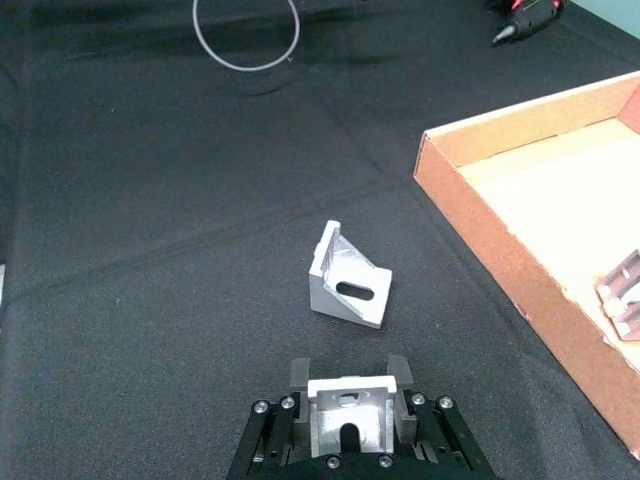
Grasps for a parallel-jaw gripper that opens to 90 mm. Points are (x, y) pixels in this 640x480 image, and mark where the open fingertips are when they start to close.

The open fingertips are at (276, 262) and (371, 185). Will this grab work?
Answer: No

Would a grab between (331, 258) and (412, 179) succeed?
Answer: No

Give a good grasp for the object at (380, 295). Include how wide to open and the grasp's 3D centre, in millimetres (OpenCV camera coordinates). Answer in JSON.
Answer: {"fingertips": [[325, 349], [352, 223]], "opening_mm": 81, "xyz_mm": [11, 21, 217]}

